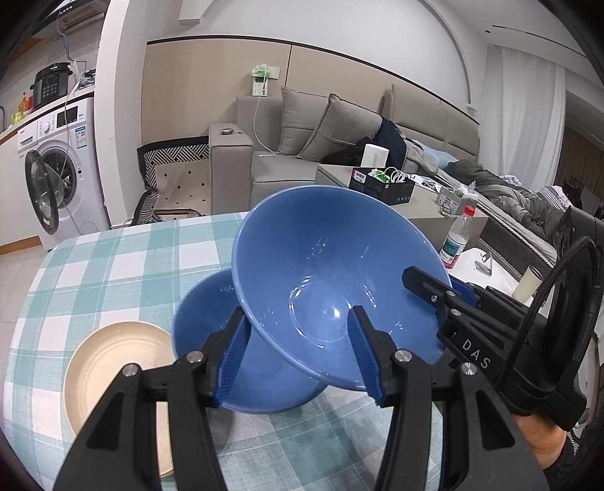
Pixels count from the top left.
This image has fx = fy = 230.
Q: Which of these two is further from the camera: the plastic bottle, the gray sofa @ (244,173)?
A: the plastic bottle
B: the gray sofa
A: B
